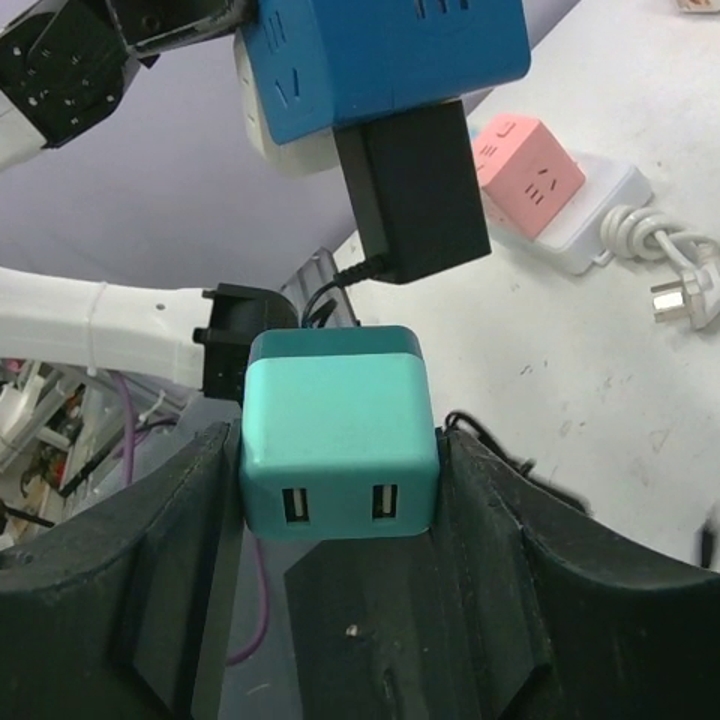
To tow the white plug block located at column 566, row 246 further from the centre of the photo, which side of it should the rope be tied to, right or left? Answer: Right
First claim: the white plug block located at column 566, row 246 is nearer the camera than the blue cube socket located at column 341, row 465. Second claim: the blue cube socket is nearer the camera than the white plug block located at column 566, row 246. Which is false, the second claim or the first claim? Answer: The first claim
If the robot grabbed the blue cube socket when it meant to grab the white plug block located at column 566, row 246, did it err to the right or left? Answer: Left
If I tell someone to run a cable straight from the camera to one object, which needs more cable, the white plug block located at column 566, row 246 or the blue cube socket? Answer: The white plug block
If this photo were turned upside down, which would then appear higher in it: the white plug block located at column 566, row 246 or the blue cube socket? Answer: The blue cube socket
